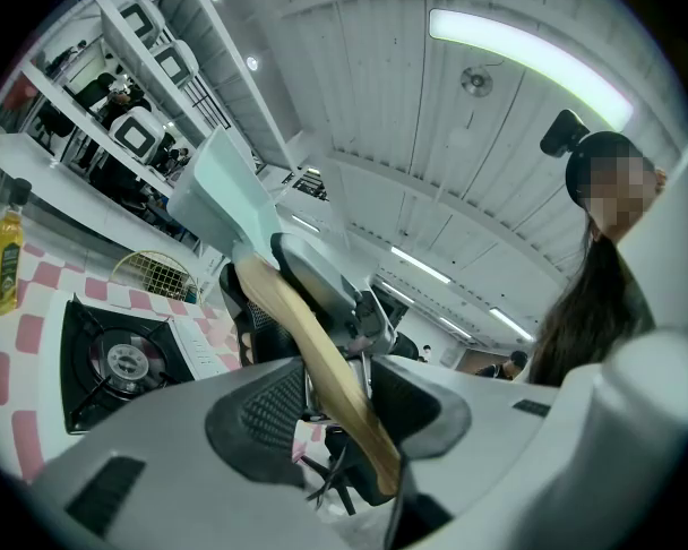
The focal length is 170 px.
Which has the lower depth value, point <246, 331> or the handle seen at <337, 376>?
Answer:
the handle seen at <337, 376>
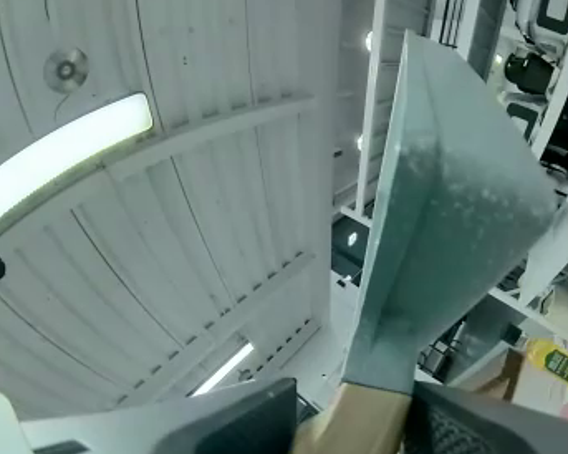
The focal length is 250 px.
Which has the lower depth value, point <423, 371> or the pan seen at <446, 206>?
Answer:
the pan seen at <446, 206>
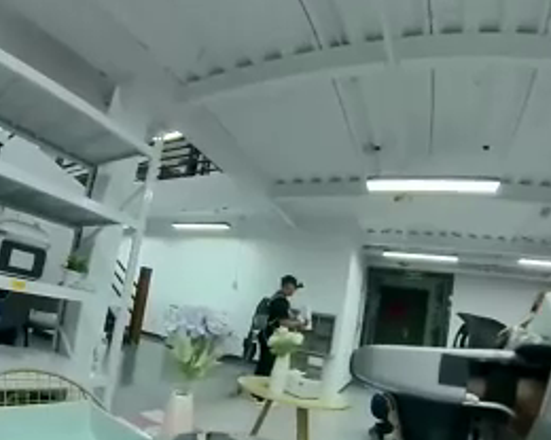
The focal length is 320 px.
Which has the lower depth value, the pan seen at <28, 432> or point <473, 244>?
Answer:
the pan seen at <28, 432>
